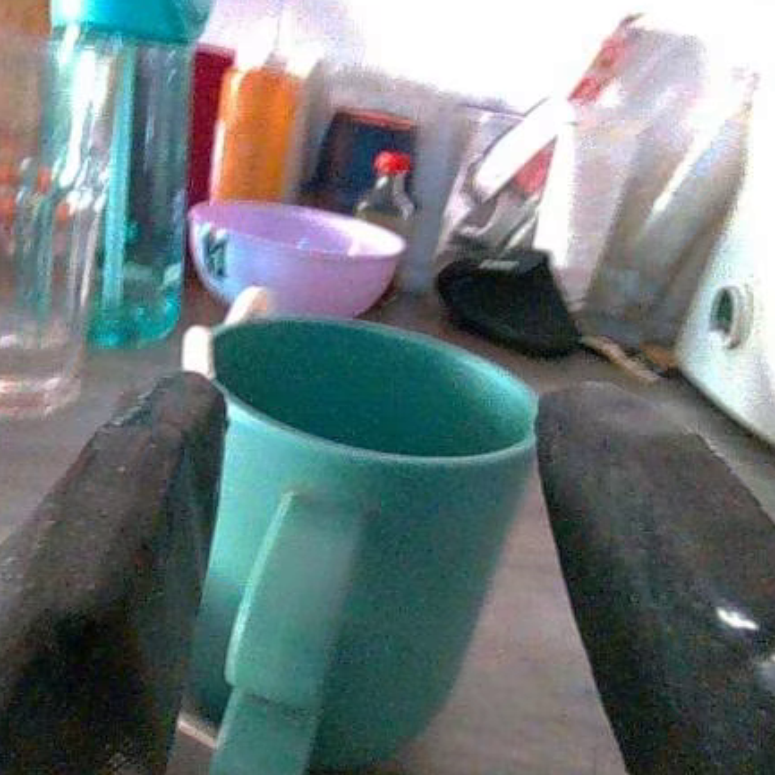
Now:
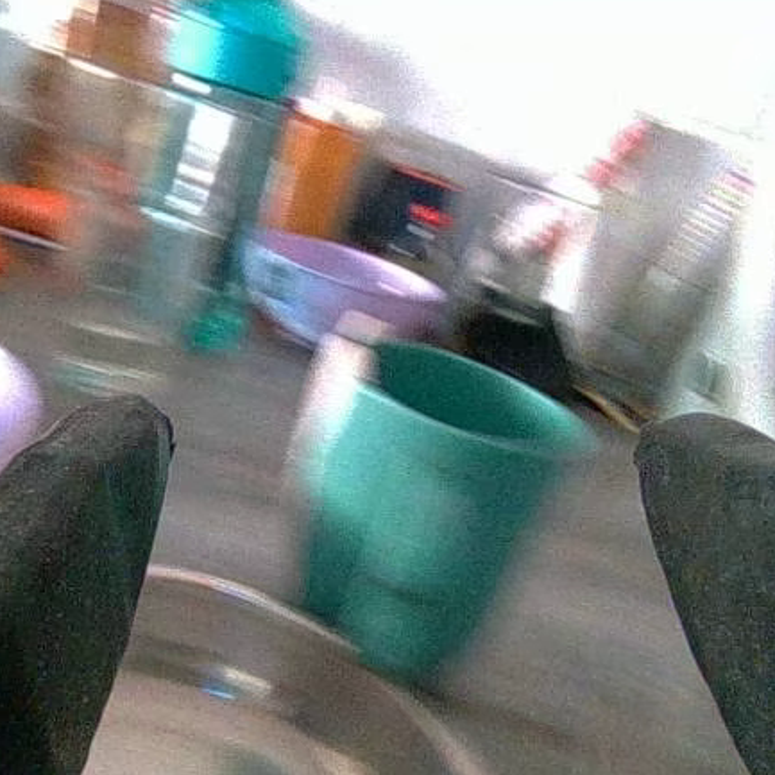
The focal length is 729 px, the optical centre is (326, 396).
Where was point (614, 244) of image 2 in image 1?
[606, 169]
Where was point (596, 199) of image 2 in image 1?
[579, 120]
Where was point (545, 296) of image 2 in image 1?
[532, 238]
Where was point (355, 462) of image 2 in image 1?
hidden
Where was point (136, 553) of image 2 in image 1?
on the gripper
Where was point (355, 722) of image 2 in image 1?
out of view
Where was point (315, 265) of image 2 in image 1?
[268, 233]
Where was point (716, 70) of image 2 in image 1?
out of view
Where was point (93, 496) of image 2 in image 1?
on the gripper
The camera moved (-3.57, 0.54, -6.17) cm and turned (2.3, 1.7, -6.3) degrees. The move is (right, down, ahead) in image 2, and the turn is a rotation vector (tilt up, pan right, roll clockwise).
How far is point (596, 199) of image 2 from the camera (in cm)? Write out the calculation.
Same point in image 1: (579, 120)
Lens distortion: small
Without the rotation = (579, 120) rotated by (-2.3, -1.7, 6.3) degrees = (578, 183)
Disparity in x = 578 - 596 = -18 px
Pixels from centre = 578 - 326 = 252 px
Depth = (focal length * move right - pixels from centre * move ahead) / disparity = (729 * (-3.57) - 252 * (-6.17)) / (-18) = (-2602.53 - (-1554.84)) / (-18) = -1047.69 / (-18) = 58.2 cm
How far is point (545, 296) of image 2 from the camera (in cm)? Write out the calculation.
Same point in image 1: (532, 238)
Lens distortion: small
Without the rotation = (532, 238) rotated by (-2.3, -1.7, 6.3) degrees = (522, 291)
Disparity in x = 522 - 545 = -23 px
Pixels from centre = 522 - 326 = 196 px
Depth = (focal length * move right - pixels from centre * move ahead) / disparity = (729 * (-3.57) - 196 * (-6.17)) / (-23) = (-2602.53 - (-1209.32)) / (-23) = -1393.21 / (-23) = 60.6 cm
